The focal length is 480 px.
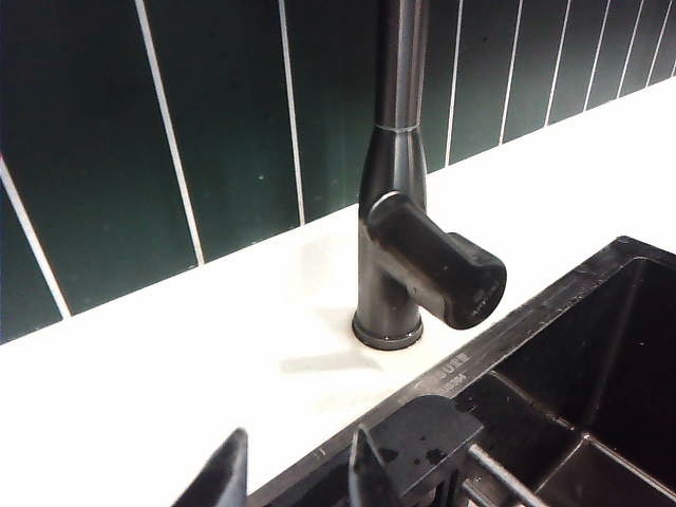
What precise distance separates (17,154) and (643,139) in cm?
67.1

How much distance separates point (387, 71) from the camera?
231mm

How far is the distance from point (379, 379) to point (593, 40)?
425mm

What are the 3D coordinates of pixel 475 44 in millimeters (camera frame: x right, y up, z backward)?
(102, 166, -380)

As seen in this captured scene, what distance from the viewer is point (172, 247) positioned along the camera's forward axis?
28.4 centimetres

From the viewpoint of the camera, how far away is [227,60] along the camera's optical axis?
0.843 ft

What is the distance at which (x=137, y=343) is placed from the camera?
283 mm

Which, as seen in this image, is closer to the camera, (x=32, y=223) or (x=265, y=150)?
(x=32, y=223)

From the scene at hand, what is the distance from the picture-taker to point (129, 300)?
27.8 cm

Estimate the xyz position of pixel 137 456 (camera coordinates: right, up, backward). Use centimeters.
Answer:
(-11.0, -10.7, -25.4)

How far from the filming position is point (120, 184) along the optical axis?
0.250 m

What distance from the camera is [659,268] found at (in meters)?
0.380

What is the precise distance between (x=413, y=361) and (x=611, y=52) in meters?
0.440

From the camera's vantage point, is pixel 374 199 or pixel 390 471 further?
pixel 374 199

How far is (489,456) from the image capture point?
25.3cm

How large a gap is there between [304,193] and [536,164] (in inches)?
11.53

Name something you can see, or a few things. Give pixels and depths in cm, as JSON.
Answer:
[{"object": "faucet", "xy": [396, 211], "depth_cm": 25.6}]

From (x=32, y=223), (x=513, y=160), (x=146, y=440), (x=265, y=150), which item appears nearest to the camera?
(x=32, y=223)
